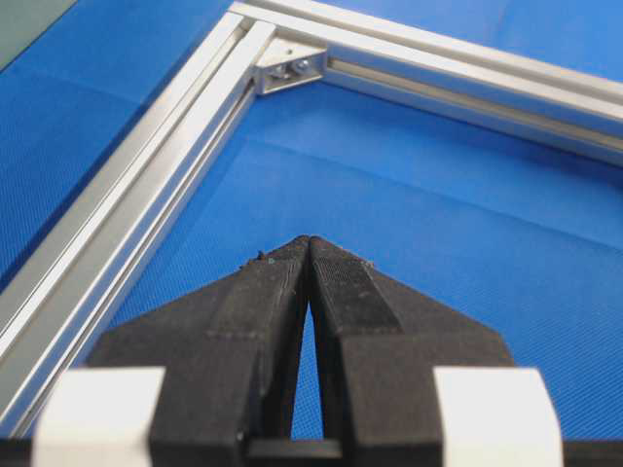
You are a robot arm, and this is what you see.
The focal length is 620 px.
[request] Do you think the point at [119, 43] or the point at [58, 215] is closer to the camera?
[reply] point at [58, 215]
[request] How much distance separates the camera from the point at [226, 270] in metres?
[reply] 0.264
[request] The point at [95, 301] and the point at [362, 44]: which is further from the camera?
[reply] point at [362, 44]
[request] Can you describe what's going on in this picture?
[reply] A dark gripper with two tapered fingers and pale patches reaches in from the bottom of the view over a bright blue surface. Silver metal rails run along the left and across the top, joined by a small metal bracket where they meet. The blue area they border looks mostly empty.
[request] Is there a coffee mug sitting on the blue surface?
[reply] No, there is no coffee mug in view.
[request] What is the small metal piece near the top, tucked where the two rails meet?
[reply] A metal corner bracket
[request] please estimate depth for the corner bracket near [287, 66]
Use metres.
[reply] 0.325
